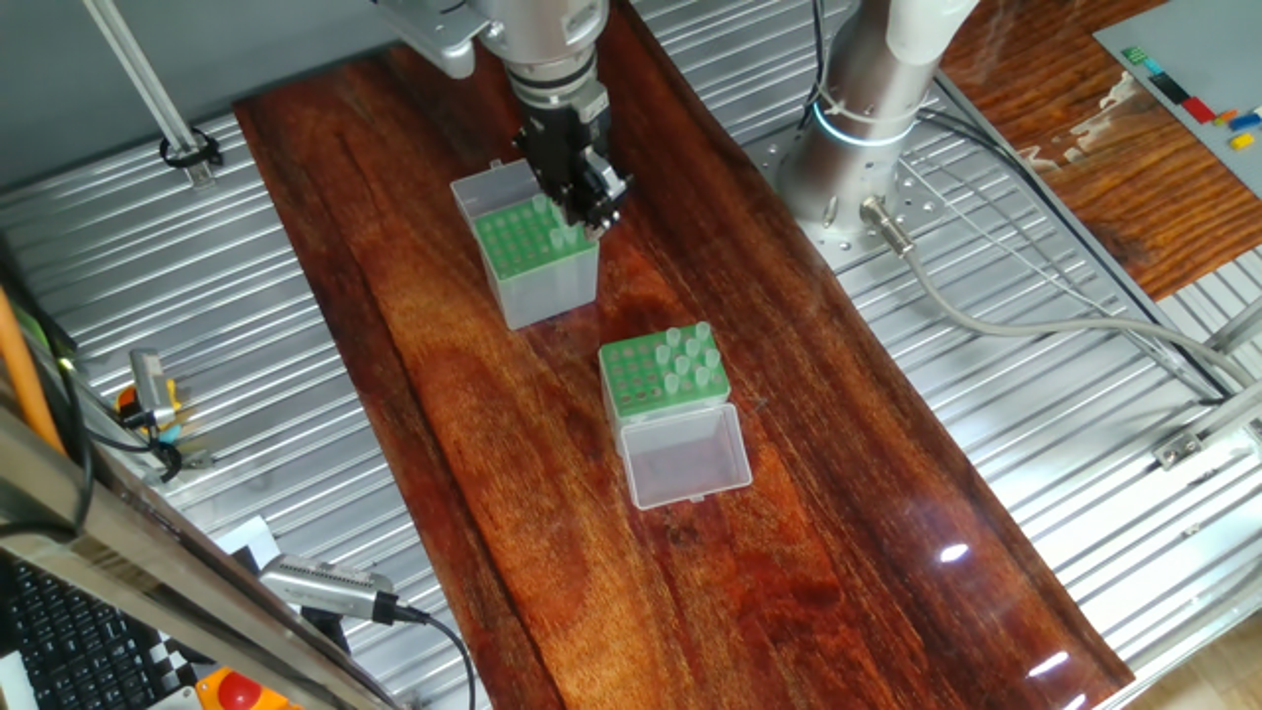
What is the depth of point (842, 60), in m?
1.008
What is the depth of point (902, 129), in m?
1.073
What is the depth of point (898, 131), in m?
1.071
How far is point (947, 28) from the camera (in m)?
0.937
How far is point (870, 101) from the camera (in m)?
1.020
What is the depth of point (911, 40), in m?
0.930
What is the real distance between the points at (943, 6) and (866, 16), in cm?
8.0
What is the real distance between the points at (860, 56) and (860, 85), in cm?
3.6
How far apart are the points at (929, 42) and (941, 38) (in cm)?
1.6
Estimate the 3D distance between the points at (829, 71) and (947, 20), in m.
0.153
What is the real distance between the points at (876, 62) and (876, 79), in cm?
2.4
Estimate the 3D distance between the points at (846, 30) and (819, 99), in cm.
10.6
